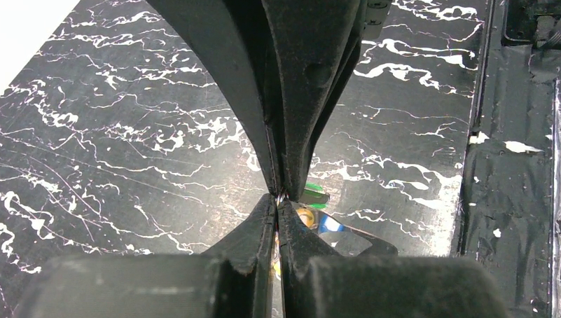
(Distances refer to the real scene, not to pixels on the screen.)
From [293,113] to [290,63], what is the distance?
2.1 centimetres

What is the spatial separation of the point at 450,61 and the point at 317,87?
1.069 ft

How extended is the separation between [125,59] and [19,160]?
0.689 ft

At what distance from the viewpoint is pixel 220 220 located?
0.318 m

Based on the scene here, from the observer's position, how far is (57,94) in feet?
1.564

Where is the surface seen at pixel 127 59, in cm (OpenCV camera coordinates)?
(-24.1, -15.6, 47.7)

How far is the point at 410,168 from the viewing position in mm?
298

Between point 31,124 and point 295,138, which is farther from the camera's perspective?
point 31,124

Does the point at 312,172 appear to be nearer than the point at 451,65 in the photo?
Yes

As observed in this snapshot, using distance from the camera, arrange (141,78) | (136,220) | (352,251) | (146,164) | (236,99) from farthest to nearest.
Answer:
1. (141,78)
2. (146,164)
3. (136,220)
4. (352,251)
5. (236,99)

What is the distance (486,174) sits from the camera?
0.282 m

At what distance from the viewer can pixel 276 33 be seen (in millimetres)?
75

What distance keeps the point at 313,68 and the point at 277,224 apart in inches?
2.13

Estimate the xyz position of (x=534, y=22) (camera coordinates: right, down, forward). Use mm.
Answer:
(287, -155, 340)

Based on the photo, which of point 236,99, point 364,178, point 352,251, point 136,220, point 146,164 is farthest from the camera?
point 146,164

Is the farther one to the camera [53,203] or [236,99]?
[53,203]

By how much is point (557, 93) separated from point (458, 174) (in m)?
0.133

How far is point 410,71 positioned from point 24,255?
1.645 feet

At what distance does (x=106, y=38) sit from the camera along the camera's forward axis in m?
0.518

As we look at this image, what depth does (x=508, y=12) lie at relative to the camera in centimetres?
35.5

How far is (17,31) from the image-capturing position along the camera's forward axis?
0.528 m

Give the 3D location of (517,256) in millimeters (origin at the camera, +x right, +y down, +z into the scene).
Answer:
(198, 81, 247)

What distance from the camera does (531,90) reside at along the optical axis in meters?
0.311
